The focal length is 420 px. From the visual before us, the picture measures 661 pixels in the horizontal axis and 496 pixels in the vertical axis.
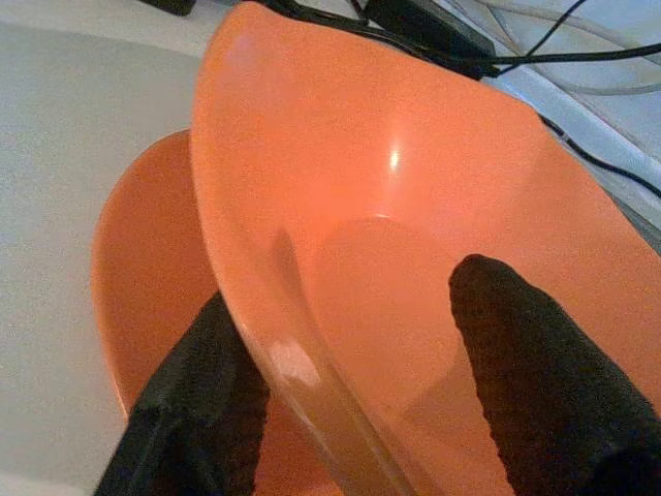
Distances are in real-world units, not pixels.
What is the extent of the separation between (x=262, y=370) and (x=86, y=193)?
114mm

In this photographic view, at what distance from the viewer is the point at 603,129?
426mm

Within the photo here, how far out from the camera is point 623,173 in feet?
1.437

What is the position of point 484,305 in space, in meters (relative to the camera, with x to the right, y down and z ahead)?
(0.031, 0.011, 0.086)

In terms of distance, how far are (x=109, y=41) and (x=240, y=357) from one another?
0.201 m

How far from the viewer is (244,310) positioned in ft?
0.216

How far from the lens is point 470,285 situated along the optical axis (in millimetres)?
94

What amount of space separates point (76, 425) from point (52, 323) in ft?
0.094

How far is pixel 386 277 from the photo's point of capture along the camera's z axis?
0.173m

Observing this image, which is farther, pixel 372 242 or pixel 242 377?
pixel 372 242

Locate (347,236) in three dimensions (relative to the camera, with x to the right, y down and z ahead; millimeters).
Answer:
(5, -6, 175)

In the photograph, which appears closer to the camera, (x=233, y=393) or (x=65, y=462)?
(x=233, y=393)

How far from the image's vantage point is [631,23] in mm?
367

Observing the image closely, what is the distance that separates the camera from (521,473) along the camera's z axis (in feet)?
0.226

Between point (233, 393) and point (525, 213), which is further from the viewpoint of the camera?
point (525, 213)

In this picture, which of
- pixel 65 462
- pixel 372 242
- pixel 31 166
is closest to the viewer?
pixel 65 462

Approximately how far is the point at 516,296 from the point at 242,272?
50mm

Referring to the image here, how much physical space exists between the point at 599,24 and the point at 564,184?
27.4 cm

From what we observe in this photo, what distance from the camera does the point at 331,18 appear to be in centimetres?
31.4

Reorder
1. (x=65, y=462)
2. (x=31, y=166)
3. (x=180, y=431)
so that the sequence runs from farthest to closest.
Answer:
(x=31, y=166) → (x=65, y=462) → (x=180, y=431)

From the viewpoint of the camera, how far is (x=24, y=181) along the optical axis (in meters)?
0.135

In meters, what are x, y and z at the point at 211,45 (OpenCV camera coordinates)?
(-0.027, -0.045, 0.091)

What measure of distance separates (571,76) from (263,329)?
18.48 inches
